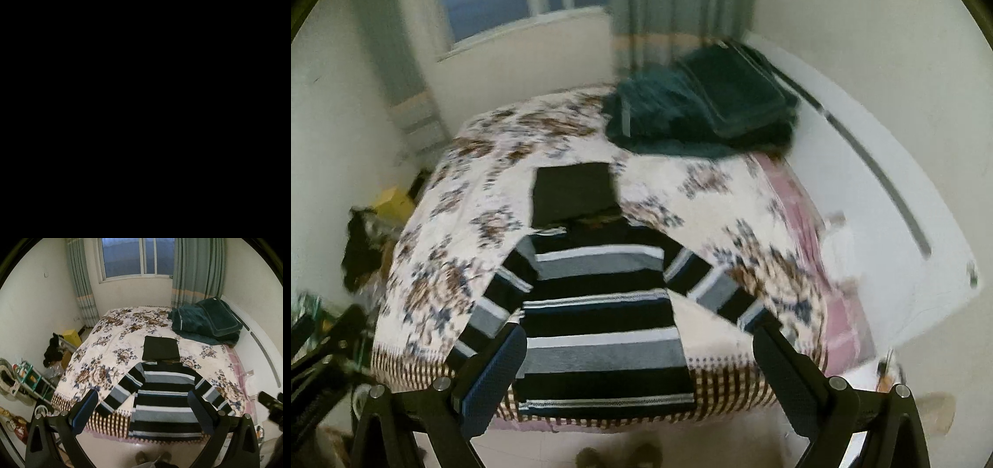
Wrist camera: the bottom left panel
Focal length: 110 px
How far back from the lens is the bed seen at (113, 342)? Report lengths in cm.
107.4 centimeters

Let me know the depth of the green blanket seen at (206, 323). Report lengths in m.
0.969 meters

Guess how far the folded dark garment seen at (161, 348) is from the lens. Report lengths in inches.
34.9 inches

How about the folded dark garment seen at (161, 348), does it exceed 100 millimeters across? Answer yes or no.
Yes

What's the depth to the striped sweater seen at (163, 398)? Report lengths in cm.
67.8 centimeters

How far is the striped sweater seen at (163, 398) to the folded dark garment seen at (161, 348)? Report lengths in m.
0.404 meters

